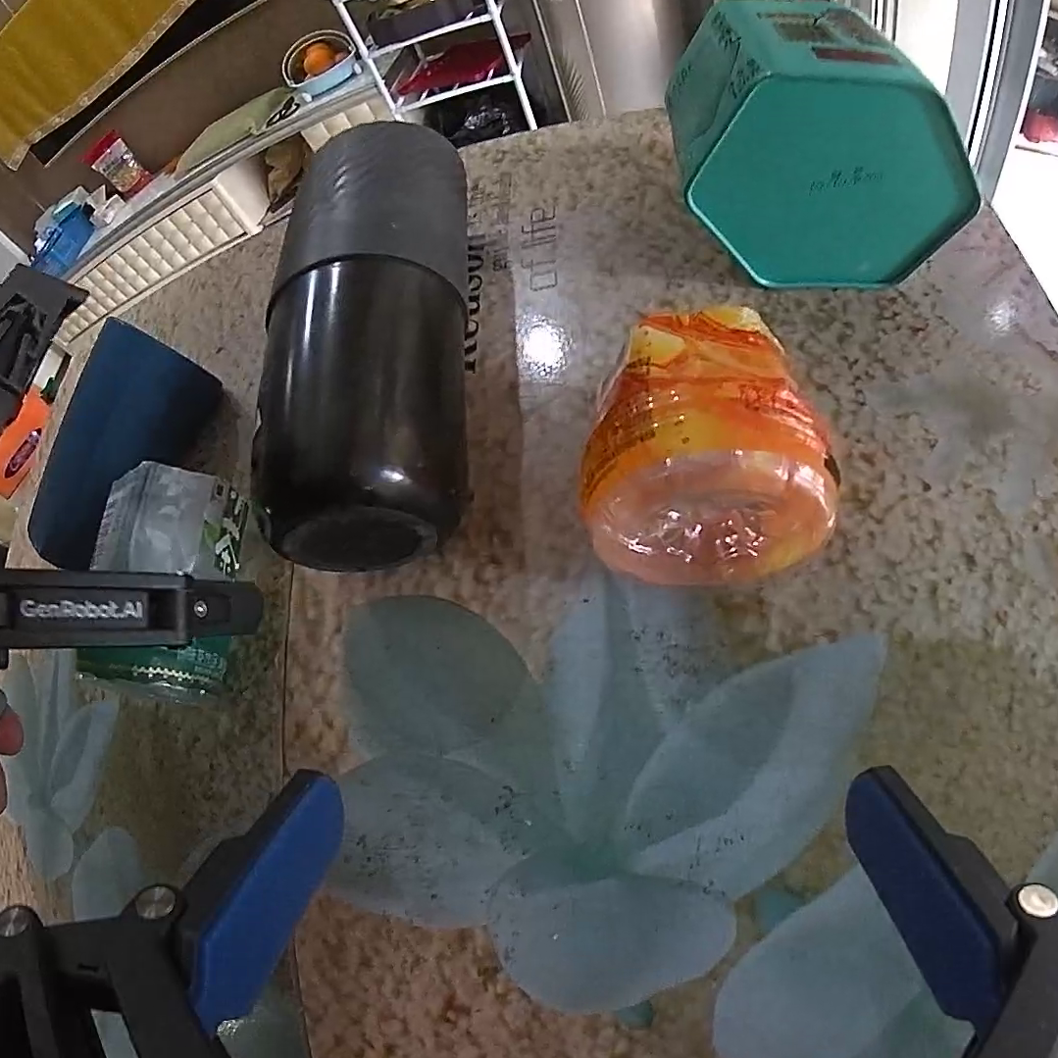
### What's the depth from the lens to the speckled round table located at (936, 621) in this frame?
16.2 cm

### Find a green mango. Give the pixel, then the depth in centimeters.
Not in view

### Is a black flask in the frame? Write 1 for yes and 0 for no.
1

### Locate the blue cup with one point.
(123, 434)

